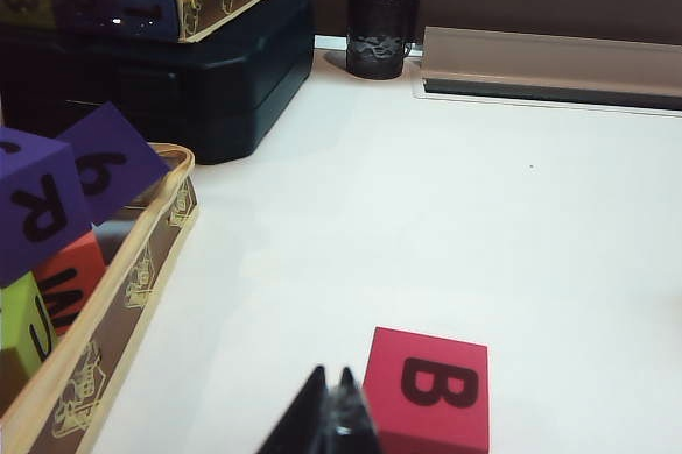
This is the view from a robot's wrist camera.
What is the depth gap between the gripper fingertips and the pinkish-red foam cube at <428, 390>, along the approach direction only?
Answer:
Close to 7.9 centimetres.
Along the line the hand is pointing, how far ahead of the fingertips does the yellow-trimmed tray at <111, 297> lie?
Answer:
That'd be 12.5 centimetres.
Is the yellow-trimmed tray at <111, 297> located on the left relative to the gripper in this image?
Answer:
yes
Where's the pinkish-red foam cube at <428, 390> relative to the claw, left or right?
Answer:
I'm going with right.
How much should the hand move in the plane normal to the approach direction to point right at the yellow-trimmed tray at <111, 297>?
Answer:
You'd move 12.0 centimetres left and 9.2 centimetres down.
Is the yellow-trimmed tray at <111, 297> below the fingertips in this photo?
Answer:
No.
